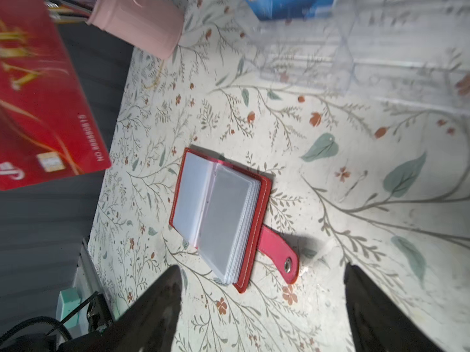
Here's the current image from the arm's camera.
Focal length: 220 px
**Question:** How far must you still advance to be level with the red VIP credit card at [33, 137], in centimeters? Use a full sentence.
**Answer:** Ignoring sideways offset, the red VIP credit card at [33, 137] is ahead of the fingertips along the gripper's axis by 8.2 cm.

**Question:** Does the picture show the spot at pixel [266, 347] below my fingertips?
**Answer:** Yes.

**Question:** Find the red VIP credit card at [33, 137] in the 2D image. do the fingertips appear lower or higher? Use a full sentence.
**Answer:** In the 2D image, the fingertips appear lower than the red VIP credit card at [33, 137].

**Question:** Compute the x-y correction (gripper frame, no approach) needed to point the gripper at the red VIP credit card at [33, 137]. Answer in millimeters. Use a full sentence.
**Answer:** In the tool frame, pointing the fingers straight at the red VIP credit card at [33, 137] calls for a shift of 170 mm to the left and 28 mm up.

